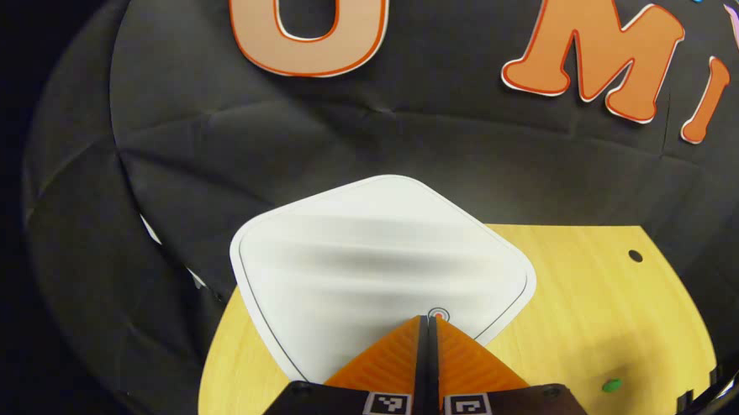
Question: 20 cm: is the point at [430, 351] farther than that from the camera?
Answer: no

Question: Say the depth of the point at [366, 196]. Answer in a sentence.
Answer: The depth is 28.9 cm.

Question: depth of the point at [315, 13]
Tell me briefly.
Answer: Roughly 28.5 cm.

